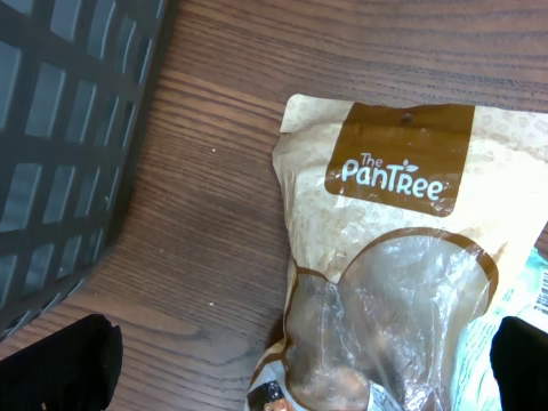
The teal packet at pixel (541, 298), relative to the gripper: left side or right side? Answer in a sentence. To line up with the teal packet at pixel (541, 298), the gripper must shift right.
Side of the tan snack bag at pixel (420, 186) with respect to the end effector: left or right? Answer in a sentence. Aligning the TCP with the tan snack bag at pixel (420, 186) requires a shift to the right.
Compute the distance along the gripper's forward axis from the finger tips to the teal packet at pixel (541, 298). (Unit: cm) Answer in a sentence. Ignoring sideways offset, the teal packet at pixel (541, 298) is ahead of the fingertips along the gripper's axis by 10.0 cm.
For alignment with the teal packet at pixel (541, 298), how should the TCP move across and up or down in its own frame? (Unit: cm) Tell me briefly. It's 14.6 cm right and 7.1 cm down.
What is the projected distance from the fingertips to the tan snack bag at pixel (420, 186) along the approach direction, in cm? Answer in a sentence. To be level with the tan snack bag at pixel (420, 186), the gripper must still advance 10.9 cm.
